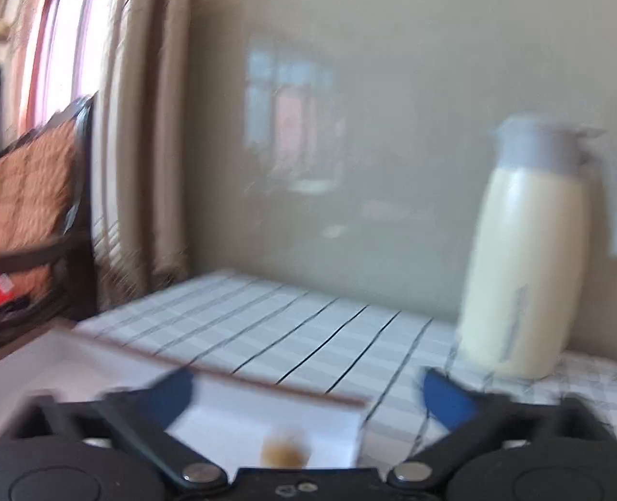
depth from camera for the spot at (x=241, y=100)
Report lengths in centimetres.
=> Roughly 60.6 cm.
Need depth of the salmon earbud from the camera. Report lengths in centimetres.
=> I can't tell, because I don't see any salmon earbud.
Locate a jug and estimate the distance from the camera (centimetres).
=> (x=528, y=266), 29.9 cm
